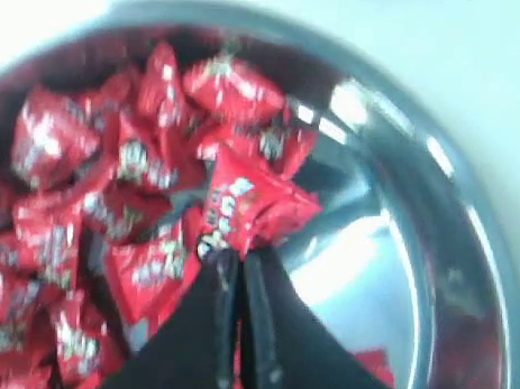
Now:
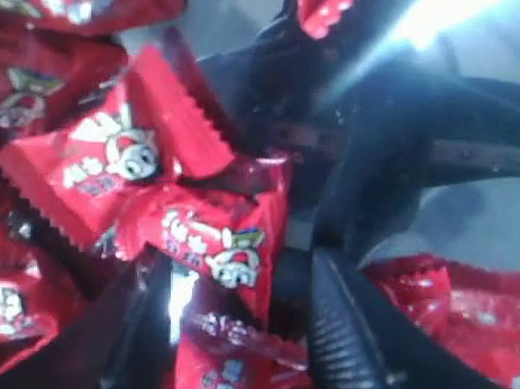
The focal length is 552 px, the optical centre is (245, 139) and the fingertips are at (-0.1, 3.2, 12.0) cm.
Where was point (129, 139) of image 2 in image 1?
[179, 250]
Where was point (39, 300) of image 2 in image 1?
[105, 350]
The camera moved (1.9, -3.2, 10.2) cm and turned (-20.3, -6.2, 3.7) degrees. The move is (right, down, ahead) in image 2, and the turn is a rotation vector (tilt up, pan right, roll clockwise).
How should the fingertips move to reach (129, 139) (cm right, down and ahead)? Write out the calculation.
In image 1: (179, 250)
Lens distortion: small
Corrected for the turn = (179, 250) rotated by (20.3, 6.2, -3.7) degrees = (241, 54)
Parallax in x = 241 - 129 = 112 px
Pixels from centre = 241 - 245 = -4 px
Depth = (focal length * move right - pixels from centre * move ahead) / parallax = (552 * 1.9 - (-4) * 10.2) / 112 = (1048.8 - (-40.8)) / 112 = 1089.6 / 112 = 9.7 cm
Right of the camera = (x - centre x) * depth / focal length = (129 - 245) * 9.7 / 552 = -2.0 cm
Down from the camera = (y - centre y) * depth / focal length = (139 - 139) * 9.7 / 552 = 0.0 cm
Offset = (right, down, depth) - fingertips = (-2.0, 0.0, 9.7) - (-0.1, 3.2, 12.0) = (-1.9, -3.2, -2.3) cm
Between the fingers? no
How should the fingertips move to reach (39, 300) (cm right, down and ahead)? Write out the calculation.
In image 1: (105, 350)
Lens distortion: small
Corrected for the turn = (105, 350) rotated by (20.3, 6.2, -3.7) degrees = (181, 149)
Parallax in y = 149 - 300 = -151 px
Pixels from centre = 149 - 139 = 10 px
Depth = (focal length * move down - pixels from centre * move ahead) / parallax = (552 * (-3.2) - 10 * 10.2) / (-151) = (-1766.4 - 102) / (-151) = -1868.4 / (-151) = 12.4 cm
Right of the camera = (x - centre x) * depth / focal length = (39 - 245) * 12.4 / 552 = -4.6 cm
Down from the camera = (y - centre y) * depth / focal length = (300 - 139) * 12.4 / 552 = 3.6 cm
Offset = (right, down, depth) - fingertips = (-4.6, 3.6, 12.4) - (-0.1, 3.2, 12.0) = (-4.5, 0.4, 0.4) cm
Between the fingers? maybe
